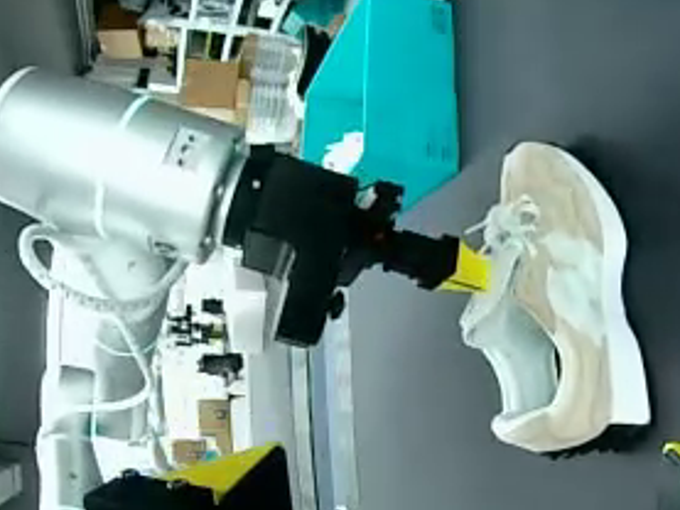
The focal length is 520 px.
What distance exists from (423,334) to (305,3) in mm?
3687

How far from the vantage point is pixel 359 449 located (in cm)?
100.1

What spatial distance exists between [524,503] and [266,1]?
13.456 feet

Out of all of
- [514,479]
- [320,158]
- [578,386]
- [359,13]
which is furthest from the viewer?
[320,158]

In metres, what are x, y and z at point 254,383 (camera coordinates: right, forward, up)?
(-0.451, 2.527, -0.634)

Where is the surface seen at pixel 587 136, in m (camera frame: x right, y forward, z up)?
(0.230, 0.438, 0.116)

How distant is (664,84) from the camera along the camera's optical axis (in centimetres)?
34.7

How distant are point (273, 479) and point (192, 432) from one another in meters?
4.783

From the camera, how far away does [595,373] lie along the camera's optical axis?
341 mm

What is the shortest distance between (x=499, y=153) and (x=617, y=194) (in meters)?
0.205

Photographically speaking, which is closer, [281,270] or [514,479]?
[281,270]

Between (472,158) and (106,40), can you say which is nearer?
(472,158)

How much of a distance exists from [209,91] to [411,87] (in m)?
2.490

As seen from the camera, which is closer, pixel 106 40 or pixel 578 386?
pixel 578 386

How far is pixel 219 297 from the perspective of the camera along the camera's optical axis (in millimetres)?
4340

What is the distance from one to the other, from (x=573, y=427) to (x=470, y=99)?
46.9 cm

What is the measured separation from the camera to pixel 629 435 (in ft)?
1.184

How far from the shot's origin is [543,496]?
458 mm

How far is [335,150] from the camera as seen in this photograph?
0.853 m

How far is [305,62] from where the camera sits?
5.794 ft

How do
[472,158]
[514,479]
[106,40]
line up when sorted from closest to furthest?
[514,479]
[472,158]
[106,40]

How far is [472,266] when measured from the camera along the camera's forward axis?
0.365m

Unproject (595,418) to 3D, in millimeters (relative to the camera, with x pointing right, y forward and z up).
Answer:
(185, 336, -124)
